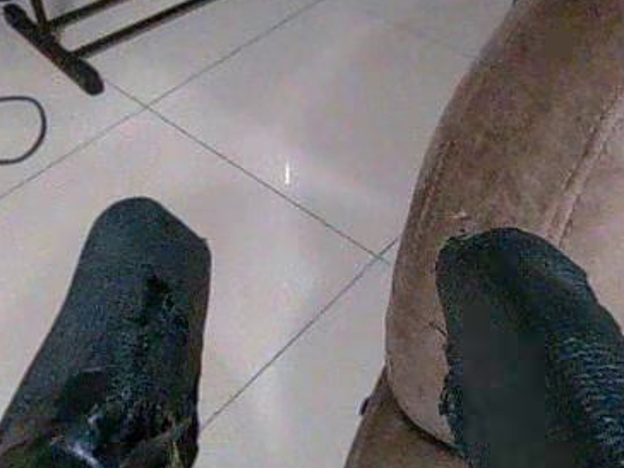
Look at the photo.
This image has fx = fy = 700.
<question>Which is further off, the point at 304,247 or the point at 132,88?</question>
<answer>The point at 132,88.</answer>
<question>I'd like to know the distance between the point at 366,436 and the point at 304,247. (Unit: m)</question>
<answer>0.56 m.</answer>
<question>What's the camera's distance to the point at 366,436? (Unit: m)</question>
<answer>0.55 m.</answer>
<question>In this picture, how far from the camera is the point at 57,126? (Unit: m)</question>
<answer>1.27 m.</answer>
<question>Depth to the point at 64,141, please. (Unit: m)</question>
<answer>1.24 m.</answer>
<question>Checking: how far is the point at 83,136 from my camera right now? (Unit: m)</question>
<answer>1.25 m.</answer>
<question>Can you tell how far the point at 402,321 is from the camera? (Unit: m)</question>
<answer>0.42 m.</answer>
